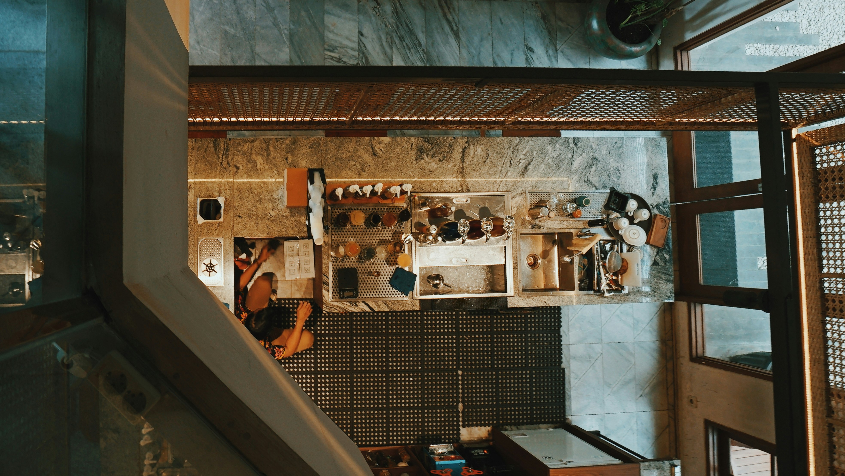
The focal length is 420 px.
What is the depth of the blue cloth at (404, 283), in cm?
352.0
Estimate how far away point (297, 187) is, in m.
3.441
